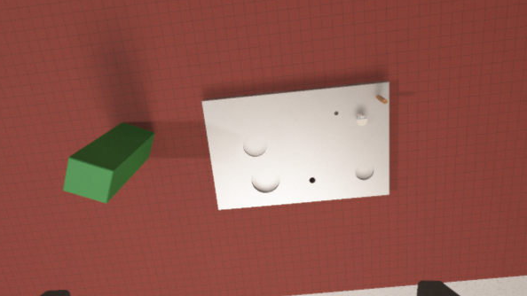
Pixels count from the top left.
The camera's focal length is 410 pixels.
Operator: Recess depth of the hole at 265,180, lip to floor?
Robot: 0.7 centimetres
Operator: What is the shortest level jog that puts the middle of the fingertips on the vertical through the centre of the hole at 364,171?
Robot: 12.6 centimetres
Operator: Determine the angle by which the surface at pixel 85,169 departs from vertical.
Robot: 90 deg
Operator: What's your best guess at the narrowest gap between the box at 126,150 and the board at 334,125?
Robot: 5.7 centimetres
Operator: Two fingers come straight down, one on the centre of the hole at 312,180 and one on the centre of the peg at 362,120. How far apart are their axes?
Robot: 8.1 centimetres
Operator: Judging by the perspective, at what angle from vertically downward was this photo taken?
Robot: 16 deg
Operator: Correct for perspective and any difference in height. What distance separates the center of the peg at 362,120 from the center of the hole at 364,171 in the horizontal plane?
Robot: 5.7 centimetres
